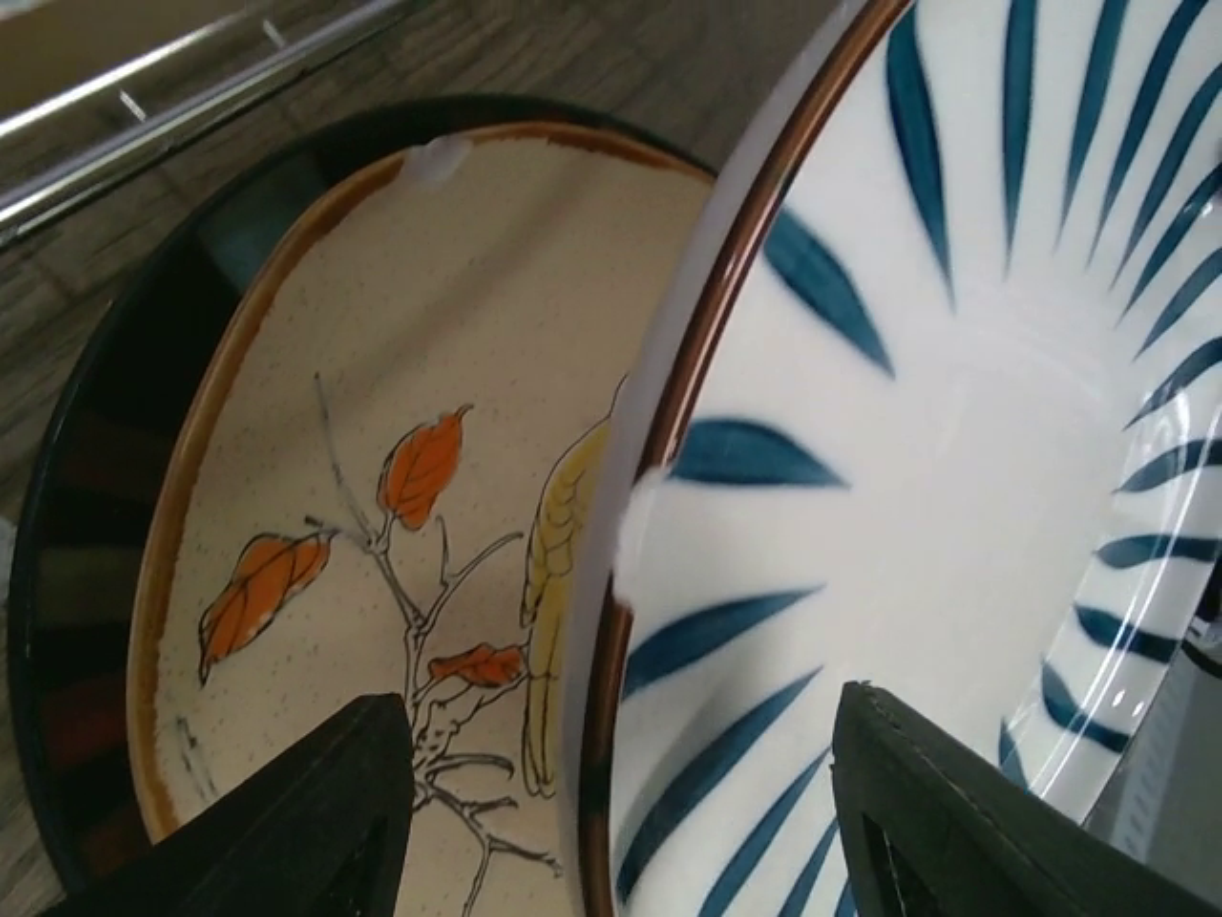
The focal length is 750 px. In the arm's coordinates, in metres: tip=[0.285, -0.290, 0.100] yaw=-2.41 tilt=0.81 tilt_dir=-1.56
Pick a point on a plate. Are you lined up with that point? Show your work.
Plate: pixel (375, 501)
Where the gripper would land if it went straight down: (430, 677)
Error right in the picture ≈ -0.013 m
Error up in the picture ≈ 0.035 m
Picture right, in the arm's axes = (cos(yaw), sin(yaw)) = (cos(-2.41), sin(-2.41)) = (-0.744, -0.668)
Picture up, in the arm's axes = (-sin(yaw), cos(yaw)) = (0.668, -0.744)
Move = error right * picture right + error up * picture up = -0.013 * (-0.744, -0.668) + 0.035 * (0.668, -0.744) = (0.033, -0.017) m
Target = tip + move = (0.285, -0.290) + (0.033, -0.017) = (0.318, -0.307) m
Length of the move = sqrt(0.033^2 + (-0.017)^2) = 0.037 m
Lined up (within 0.02 m)? 0.037 >= 0.02, so no
